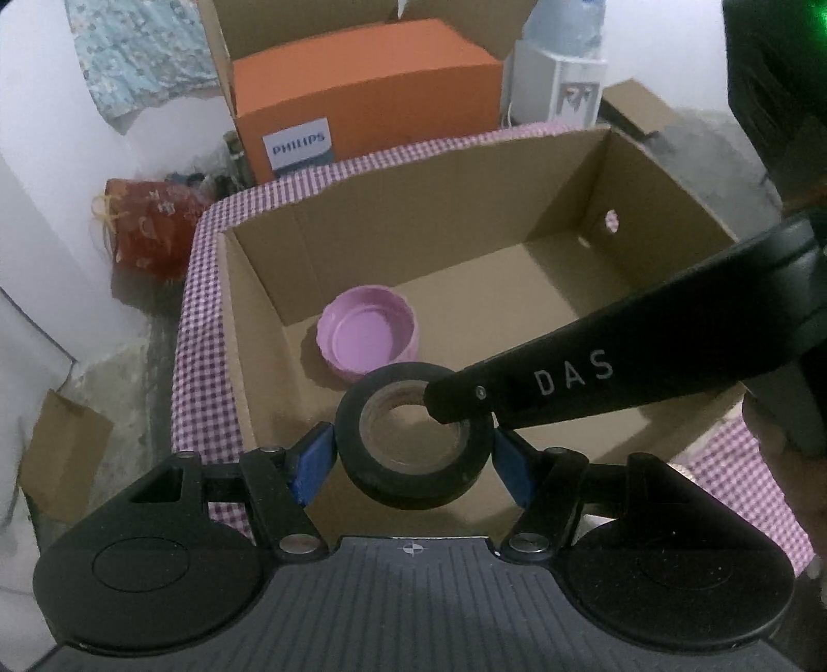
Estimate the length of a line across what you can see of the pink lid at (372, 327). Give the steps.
True span ≈ 7.1 cm
Opposite edges: (317, 346), (414, 314)
Span in pixels = √((414 - 317)² + (346 - 314)²) = 102 px
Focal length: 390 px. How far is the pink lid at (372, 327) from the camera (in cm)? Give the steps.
Distance = focal length · true span / span in pixels = 390 · 7.1 / 102 = 27.1 cm
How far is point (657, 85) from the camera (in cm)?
134.8
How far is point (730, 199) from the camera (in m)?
1.10
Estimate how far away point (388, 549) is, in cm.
6.1
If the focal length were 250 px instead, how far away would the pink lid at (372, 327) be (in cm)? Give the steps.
Distance = focal length · true span / span in pixels = 250 · 7.1 / 102 = 17.4 cm
